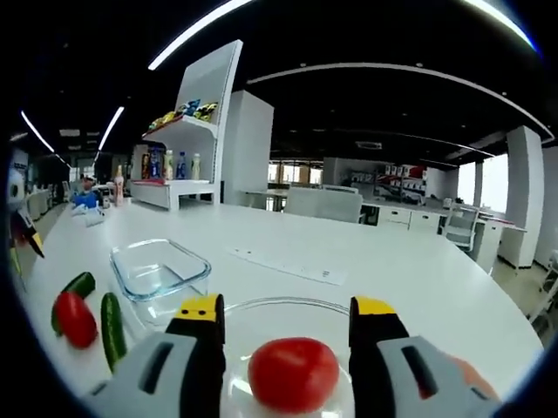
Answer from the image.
more distant: the spot at pixel [335, 209] or the spot at pixel [300, 222]: The spot at pixel [335, 209]
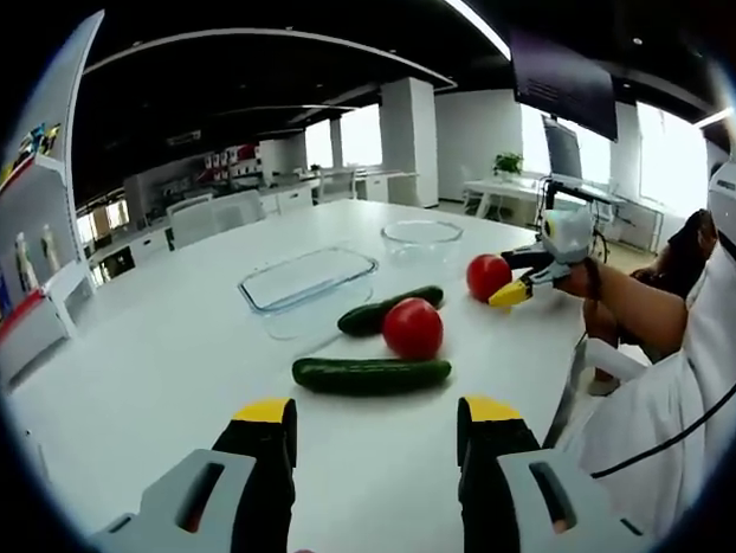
more distant: the spot at pixel [328, 462] or the spot at pixel [412, 90]: The spot at pixel [412, 90]
